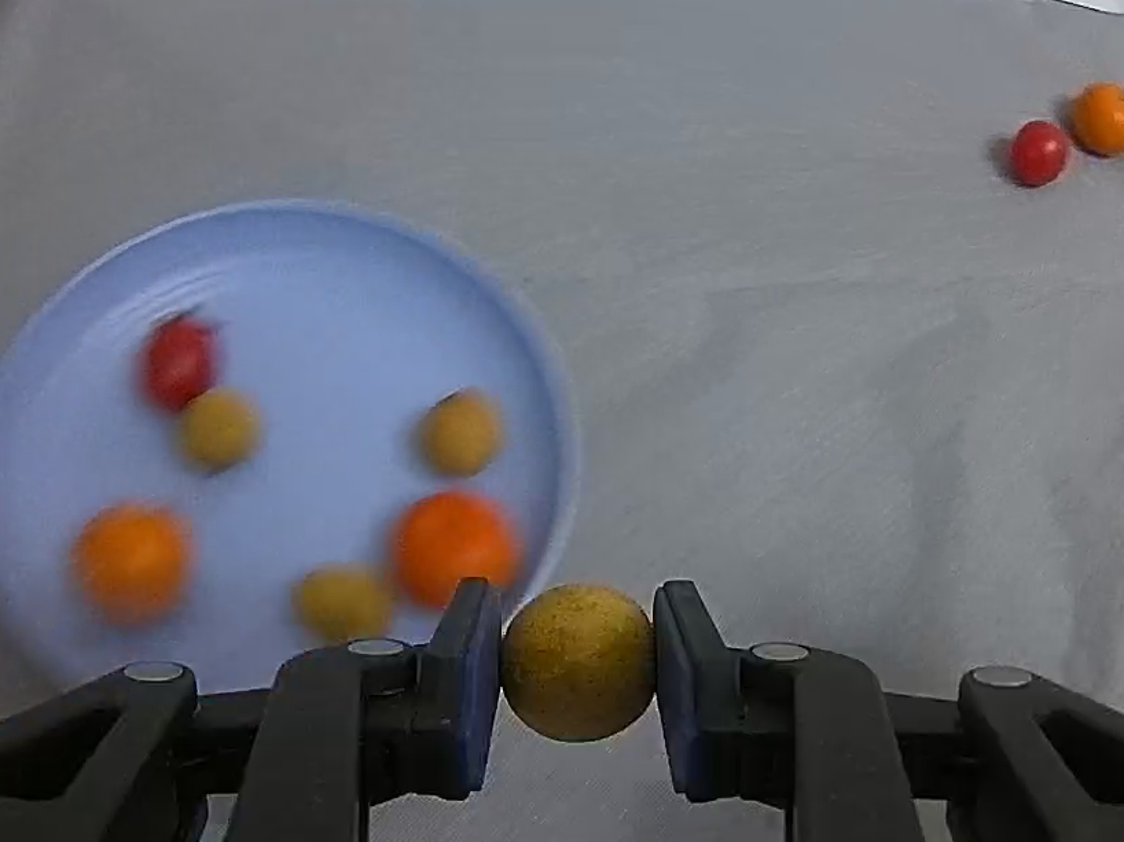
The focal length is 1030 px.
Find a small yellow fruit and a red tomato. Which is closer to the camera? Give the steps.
Small yellow fruit: at (577, 661), depth ≈ 12.9 cm
Red tomato: at (1039, 151), depth ≈ 44.2 cm
Depths: 12.9 < 44.2
Closer to the camera: small yellow fruit
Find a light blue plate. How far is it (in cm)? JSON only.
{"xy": [282, 291], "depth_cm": 35.7}
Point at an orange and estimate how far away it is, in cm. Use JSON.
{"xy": [1106, 120], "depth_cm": 46.1}
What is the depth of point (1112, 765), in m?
0.079
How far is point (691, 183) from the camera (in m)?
0.429
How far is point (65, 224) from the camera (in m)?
0.379
